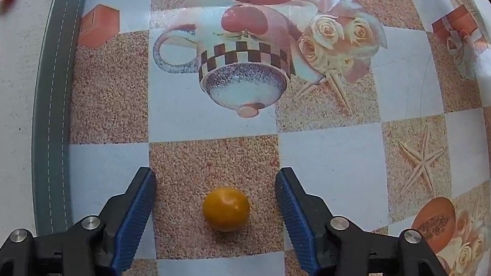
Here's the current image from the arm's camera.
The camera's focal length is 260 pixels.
(1) How wide does the hand have to open to take the small yellow tomato? Tell me briefly.
Solution: Roughly 2.1 cm.
(2) When you look at this picture and think about how far things are from the camera, which would you say is nearer, the white tray or the small yellow tomato? Answer in a sentence.
Solution: It looks like the small yellow tomato is nearer.
(3) How far from the white tray at (3,121) is the small yellow tomato at (226,208)? Answer in a sentence.
Solution: They're about 14.5 cm apart.
